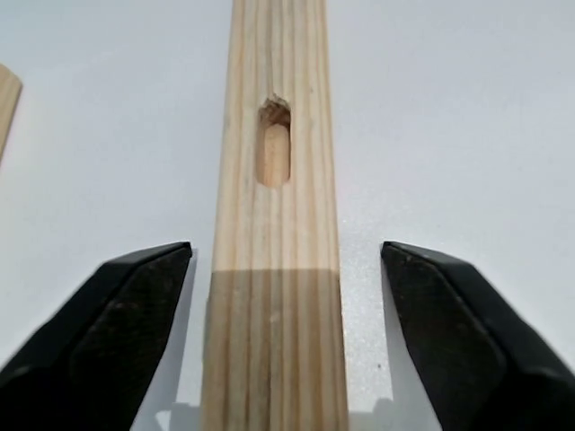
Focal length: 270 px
Input: Give the depth of the point at x=299, y=50 relative to the camera.
Output: About 10.9 cm.
Input: Tell me: the point at x=181, y=352 or the point at x=30, y=106, which is nearer the camera?
Output: The point at x=181, y=352.
Input: When you look at this picture and think about how far things are from the camera, which would you say is nearer, the point at x=225, y=298 or the point at x=452, y=168?
Output: The point at x=225, y=298.
Input: Depth estimate for the point at x=553, y=288, please.
Output: About 9.1 cm.
Input: the depth at the point at x=195, y=363?
Output: About 9.8 cm.
